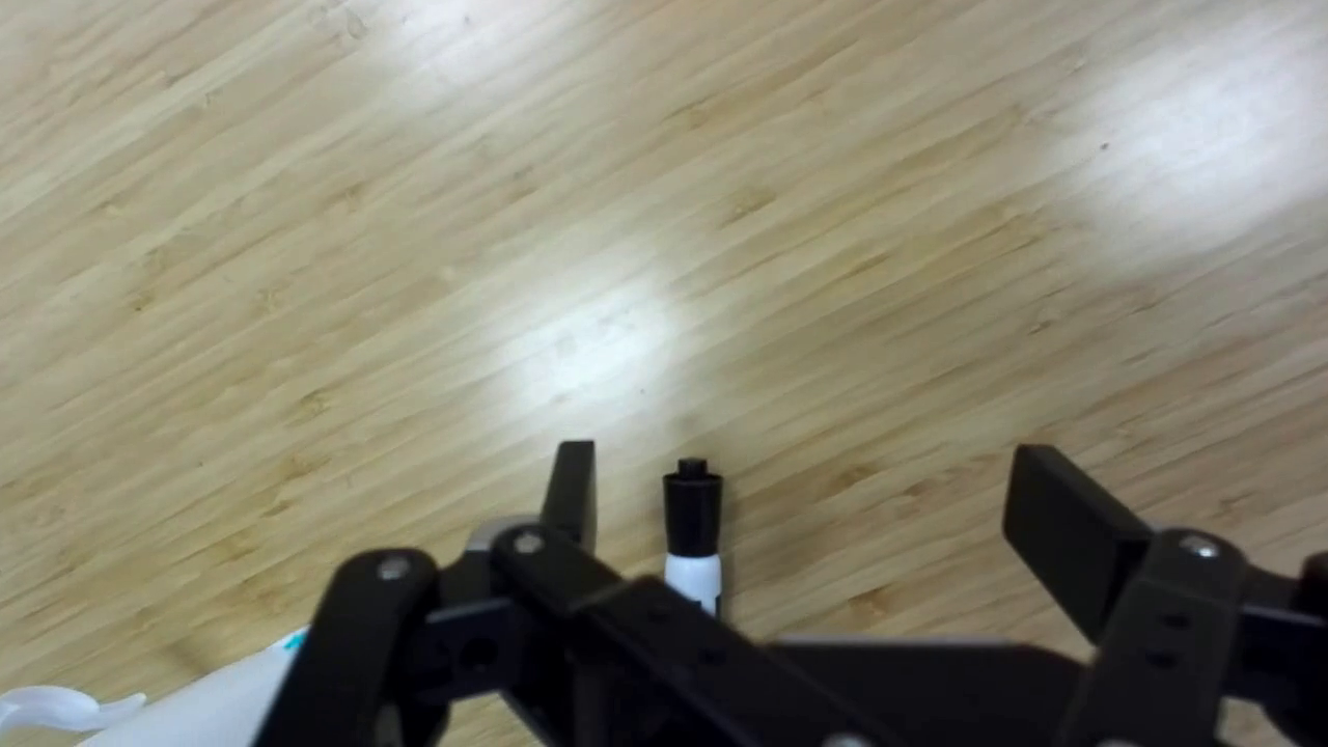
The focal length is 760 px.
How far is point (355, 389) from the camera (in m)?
0.248
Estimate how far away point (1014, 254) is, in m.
0.220
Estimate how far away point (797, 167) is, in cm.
22.7
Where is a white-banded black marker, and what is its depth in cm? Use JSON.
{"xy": [693, 489], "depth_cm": 22.0}
